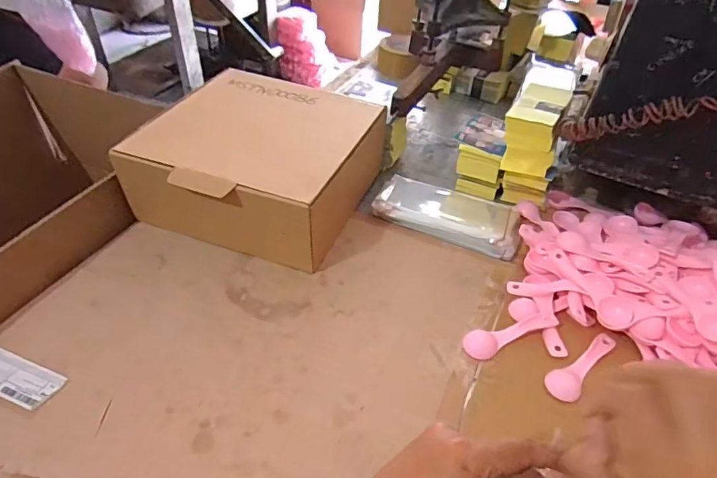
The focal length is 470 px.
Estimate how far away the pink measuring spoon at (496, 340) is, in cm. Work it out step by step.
Edge pixels: (462, 348), (558, 323)
Physical size across the line of sight ~ 10.9 cm
Size in the image = sqrt((558 - 462)**2 + (348 - 323)**2) = 99 px
Depth = focal length * physical size / size in the image = 470 * 10.9 / 99 = 51.7 cm
